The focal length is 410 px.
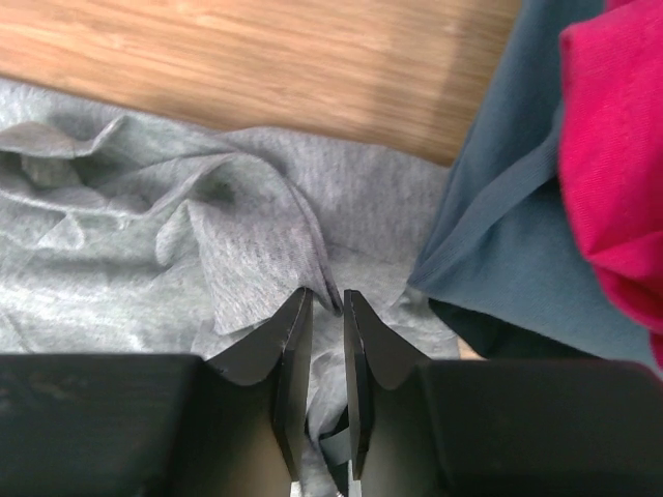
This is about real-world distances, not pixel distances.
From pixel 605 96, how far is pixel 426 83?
0.276 ft

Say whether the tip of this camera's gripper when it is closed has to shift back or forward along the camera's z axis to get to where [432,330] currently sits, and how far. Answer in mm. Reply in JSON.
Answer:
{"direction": "forward", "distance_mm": 23}

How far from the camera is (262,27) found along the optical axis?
0.16 meters

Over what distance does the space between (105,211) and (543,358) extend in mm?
174

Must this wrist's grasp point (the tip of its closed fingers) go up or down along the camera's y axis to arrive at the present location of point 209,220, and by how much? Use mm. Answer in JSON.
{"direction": "up", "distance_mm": 28}

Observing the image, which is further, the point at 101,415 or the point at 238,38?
the point at 238,38

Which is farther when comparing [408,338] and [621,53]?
[408,338]

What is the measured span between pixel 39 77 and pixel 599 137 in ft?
0.71

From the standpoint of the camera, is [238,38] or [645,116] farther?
[238,38]

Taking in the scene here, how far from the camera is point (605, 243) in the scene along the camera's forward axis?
0.308ft

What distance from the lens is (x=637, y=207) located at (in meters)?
0.09

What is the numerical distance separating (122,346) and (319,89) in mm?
147

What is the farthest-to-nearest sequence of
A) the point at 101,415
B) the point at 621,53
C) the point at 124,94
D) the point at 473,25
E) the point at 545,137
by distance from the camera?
the point at 124,94, the point at 473,25, the point at 545,137, the point at 621,53, the point at 101,415

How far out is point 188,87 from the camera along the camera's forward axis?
0.570ft

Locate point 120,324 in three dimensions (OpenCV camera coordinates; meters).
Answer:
(-0.097, 0.035, 0.183)

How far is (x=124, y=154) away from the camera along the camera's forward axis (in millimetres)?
167

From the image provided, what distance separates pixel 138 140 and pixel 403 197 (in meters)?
0.11

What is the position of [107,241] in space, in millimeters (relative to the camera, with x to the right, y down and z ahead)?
(-95, -3, 169)

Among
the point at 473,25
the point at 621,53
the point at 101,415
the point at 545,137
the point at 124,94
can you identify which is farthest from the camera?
the point at 124,94

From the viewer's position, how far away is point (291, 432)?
0.08 m

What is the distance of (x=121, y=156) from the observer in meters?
0.17

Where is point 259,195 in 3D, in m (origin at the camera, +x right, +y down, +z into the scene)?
(-0.029, -0.021, 0.158)

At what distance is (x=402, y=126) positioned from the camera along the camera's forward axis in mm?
169

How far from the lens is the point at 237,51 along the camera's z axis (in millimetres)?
167

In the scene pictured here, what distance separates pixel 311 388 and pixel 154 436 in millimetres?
167

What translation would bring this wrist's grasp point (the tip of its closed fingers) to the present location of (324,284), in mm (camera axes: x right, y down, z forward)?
(0, -5, 2)

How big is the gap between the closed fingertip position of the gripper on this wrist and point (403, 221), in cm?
4.1
